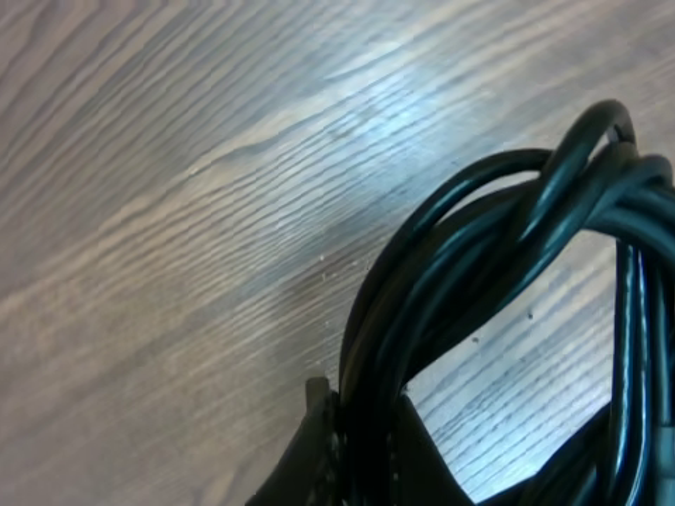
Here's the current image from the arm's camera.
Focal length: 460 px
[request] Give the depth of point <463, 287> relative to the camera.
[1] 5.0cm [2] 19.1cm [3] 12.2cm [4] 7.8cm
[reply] [4]
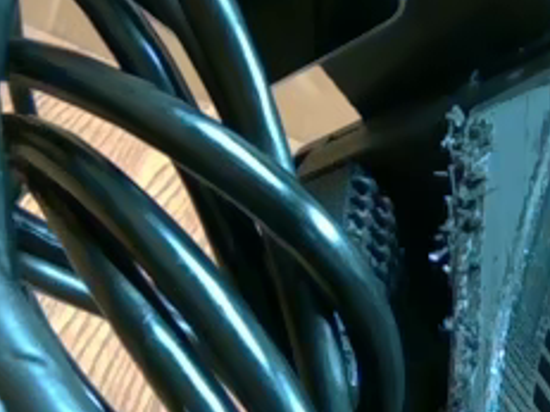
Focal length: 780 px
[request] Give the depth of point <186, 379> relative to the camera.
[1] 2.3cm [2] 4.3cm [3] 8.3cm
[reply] [3]
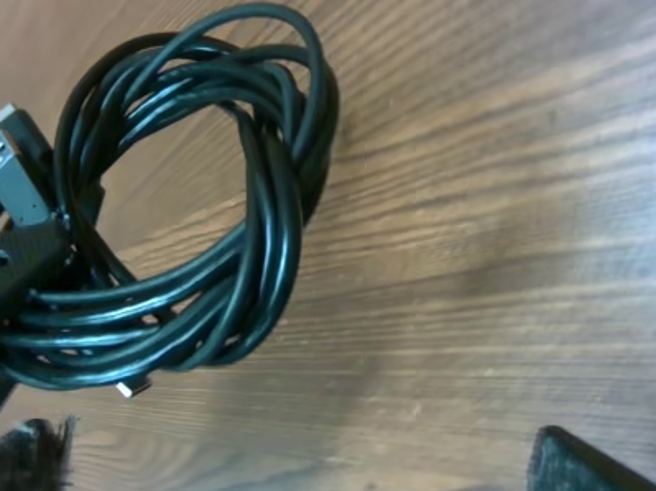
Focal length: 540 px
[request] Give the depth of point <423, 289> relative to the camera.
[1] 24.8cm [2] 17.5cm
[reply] [1]
